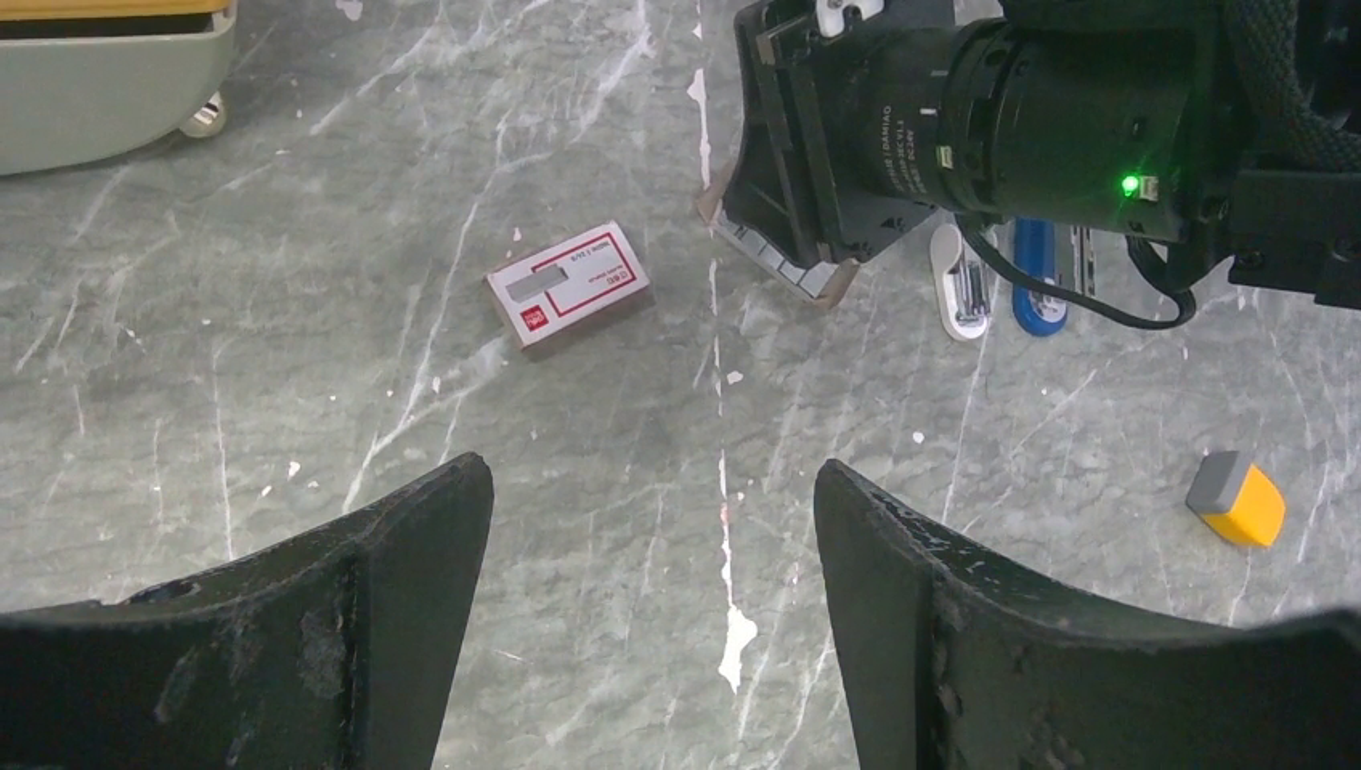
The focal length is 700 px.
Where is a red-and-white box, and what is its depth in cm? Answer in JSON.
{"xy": [554, 287], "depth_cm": 32.2}
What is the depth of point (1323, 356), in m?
0.504
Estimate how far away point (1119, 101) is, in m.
0.168
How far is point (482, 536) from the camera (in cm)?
14.5
